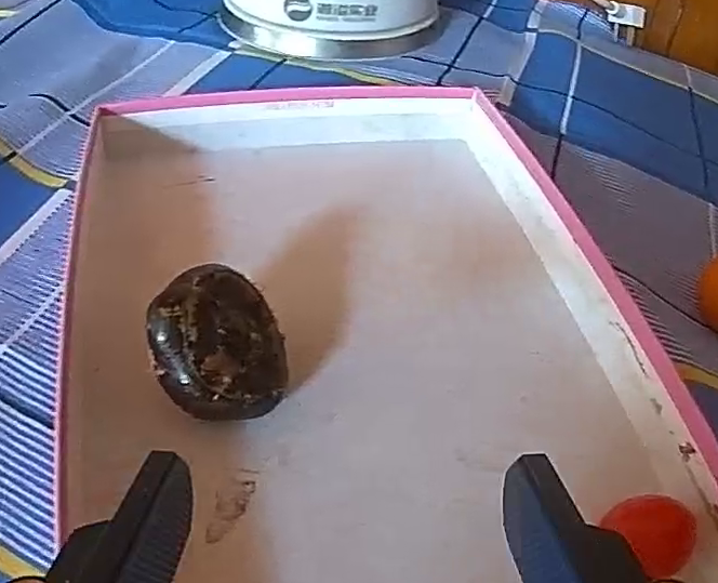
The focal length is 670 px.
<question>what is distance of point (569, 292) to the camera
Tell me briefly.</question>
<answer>I'd say 25.5 centimeters.</answer>
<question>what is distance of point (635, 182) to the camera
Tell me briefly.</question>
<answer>I'd say 33.5 centimeters.</answer>
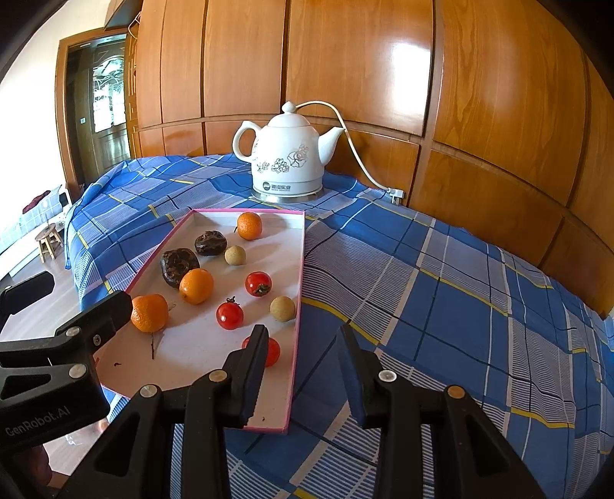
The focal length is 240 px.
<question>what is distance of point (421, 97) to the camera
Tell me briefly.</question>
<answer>I'd say 34.8 centimeters.</answer>
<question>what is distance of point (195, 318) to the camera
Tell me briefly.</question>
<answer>I'd say 21.9 centimeters.</answer>
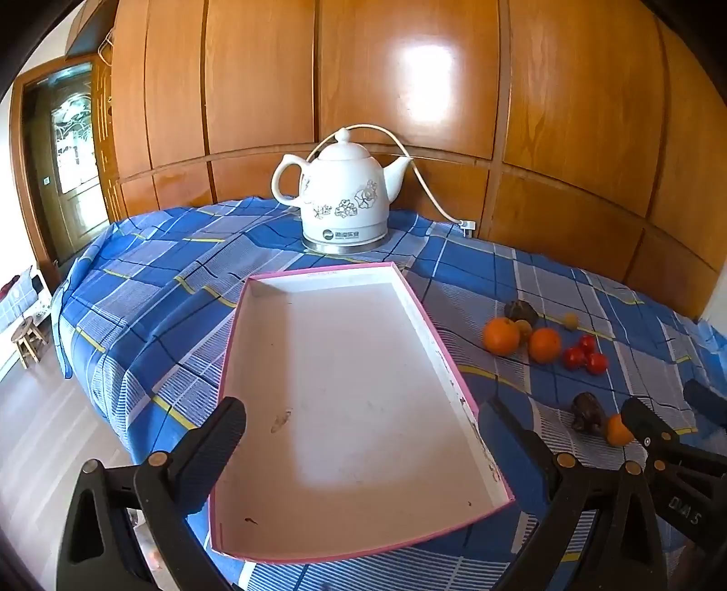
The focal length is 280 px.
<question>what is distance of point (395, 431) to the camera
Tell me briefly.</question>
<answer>I'd say 20.1 centimeters.</answer>
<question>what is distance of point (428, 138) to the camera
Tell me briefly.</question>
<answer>I'd say 45.4 centimeters.</answer>
